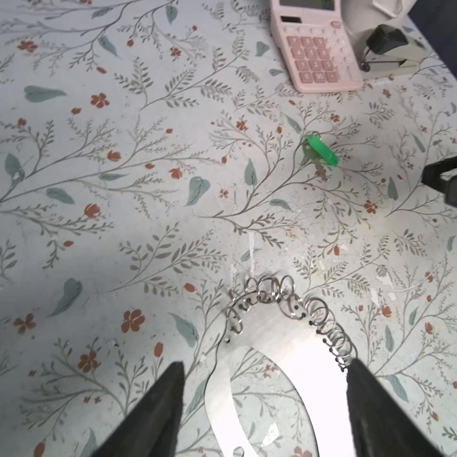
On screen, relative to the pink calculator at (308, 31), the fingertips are lower.
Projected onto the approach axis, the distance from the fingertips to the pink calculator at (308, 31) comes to 0.373 m.
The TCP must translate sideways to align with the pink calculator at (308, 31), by 0.067 m right.
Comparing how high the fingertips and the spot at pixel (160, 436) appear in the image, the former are higher.
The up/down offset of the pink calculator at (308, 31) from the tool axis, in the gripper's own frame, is 0.158 m up.
